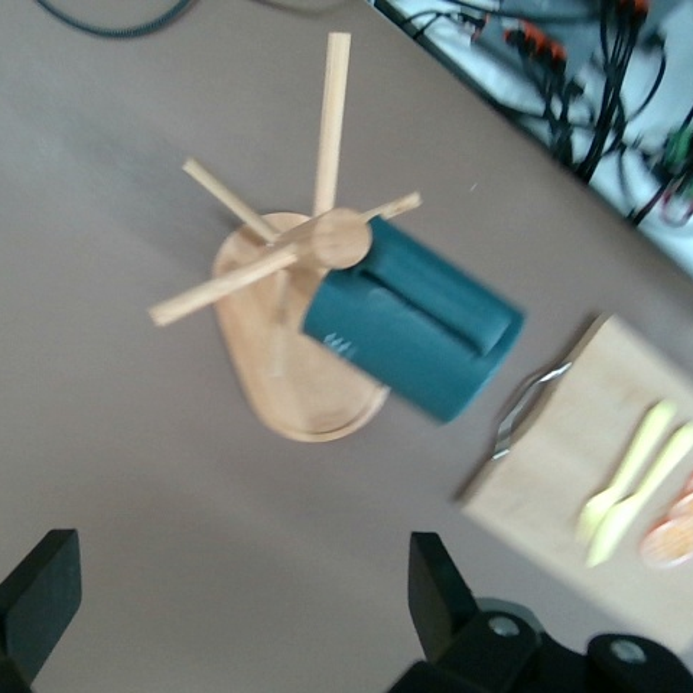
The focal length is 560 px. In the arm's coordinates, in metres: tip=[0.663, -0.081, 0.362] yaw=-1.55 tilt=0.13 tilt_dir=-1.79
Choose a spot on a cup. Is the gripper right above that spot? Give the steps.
Cup: pixel (413, 334)
Where the gripper would land: (220, 374)
Gap right in the picture ≈ 0.089 m
Gap up in the picture ≈ 0.057 m
Picture right, in the arm's axes = (cos(yaw), sin(yaw)) = (cos(-1.55), sin(-1.55)) = (0.021, -1.000)
Picture up, in the arm's axes = (-sin(yaw), cos(yaw)) = (1.000, 0.021)
Move = gap right × picture right + gap up × picture up = 0.089 × (0.021, -1.000) + 0.057 × (1.000, 0.021) = (0.059, -0.088) m
Target = tip + move = (0.663, -0.081) + (0.059, -0.088) = (0.722, -0.169) m
Distance to move = √(0.059² + (-0.088)²) = 0.106 m
Lined up (within 0.02 m)? 0.106 ≥ 0.02, so no
